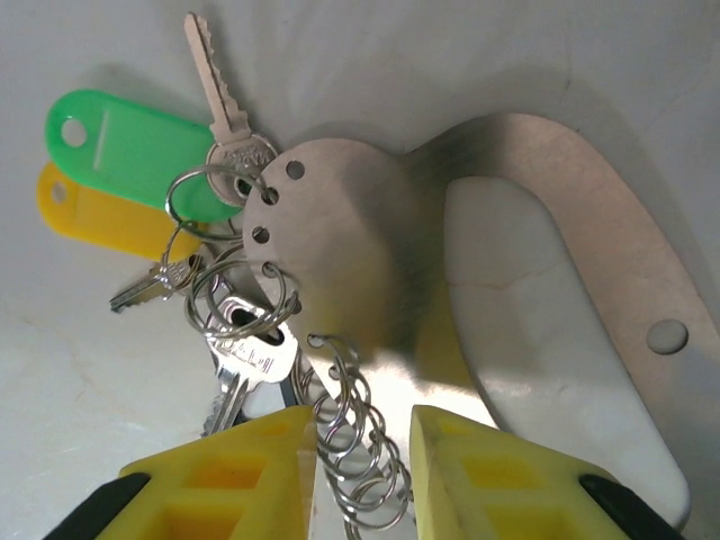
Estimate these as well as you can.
3D distance between the spot at 663,162 and the yellow tag at 96,214	0.131 meters.
the spot at 698,275 camera depth	0.091 meters.
the yellow tag at 96,214 z distance from camera	0.114 meters.
camera range to the green tag at 129,146	0.102 meters.
the spot at 250,374 depth	0.121 meters.
